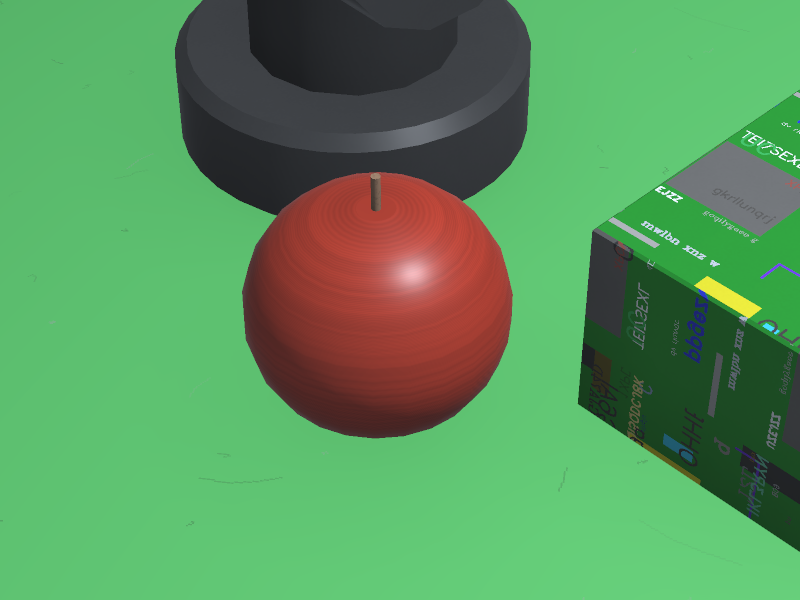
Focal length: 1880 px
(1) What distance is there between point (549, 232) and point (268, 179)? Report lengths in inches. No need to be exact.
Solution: I get 3 inches.
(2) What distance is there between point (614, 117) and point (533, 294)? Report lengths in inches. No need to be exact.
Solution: I get 4 inches.
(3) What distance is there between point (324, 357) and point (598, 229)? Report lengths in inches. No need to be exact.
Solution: I get 3 inches.
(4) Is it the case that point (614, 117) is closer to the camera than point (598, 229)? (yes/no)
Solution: no
